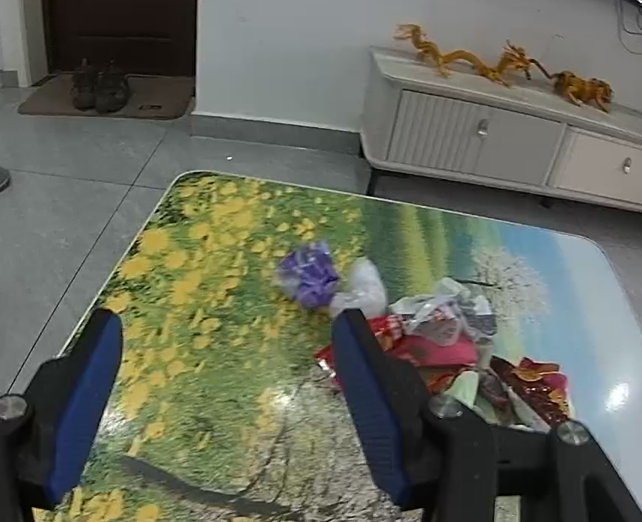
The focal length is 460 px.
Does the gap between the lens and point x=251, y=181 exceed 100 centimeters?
no
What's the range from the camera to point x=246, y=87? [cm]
150.5 centimeters
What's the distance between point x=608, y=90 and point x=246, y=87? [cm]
133.1 centimeters
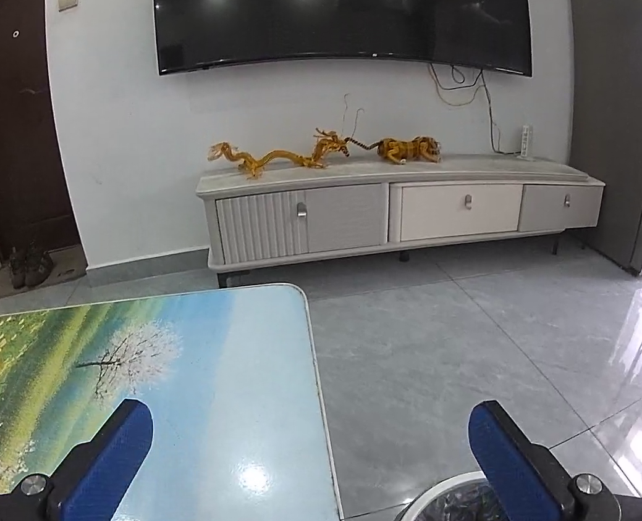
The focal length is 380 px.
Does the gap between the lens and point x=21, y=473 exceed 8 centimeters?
yes
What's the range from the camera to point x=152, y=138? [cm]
130.4 centimeters
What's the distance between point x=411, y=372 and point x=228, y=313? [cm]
68.7 centimeters
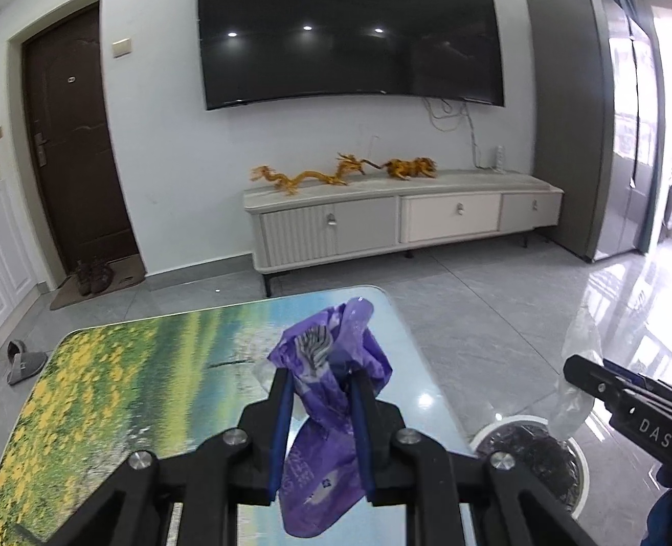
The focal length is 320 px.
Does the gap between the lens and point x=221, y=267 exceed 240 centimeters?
no
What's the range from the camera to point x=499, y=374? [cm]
86.7 centimeters
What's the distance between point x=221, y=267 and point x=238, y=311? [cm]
116.9 centimeters
